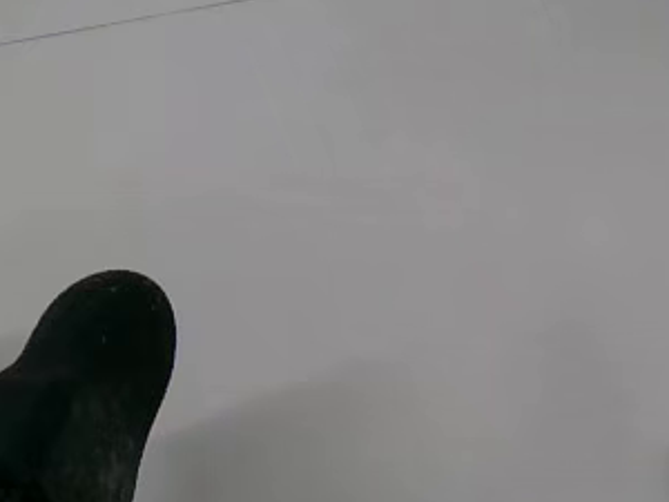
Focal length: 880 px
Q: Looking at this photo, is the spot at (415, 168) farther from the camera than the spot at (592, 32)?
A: Nope
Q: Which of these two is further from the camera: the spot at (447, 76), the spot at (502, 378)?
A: spot at (447, 76)
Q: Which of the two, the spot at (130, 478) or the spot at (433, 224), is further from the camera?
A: spot at (433, 224)
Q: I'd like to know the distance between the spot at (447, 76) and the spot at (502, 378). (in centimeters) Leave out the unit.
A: 11.5
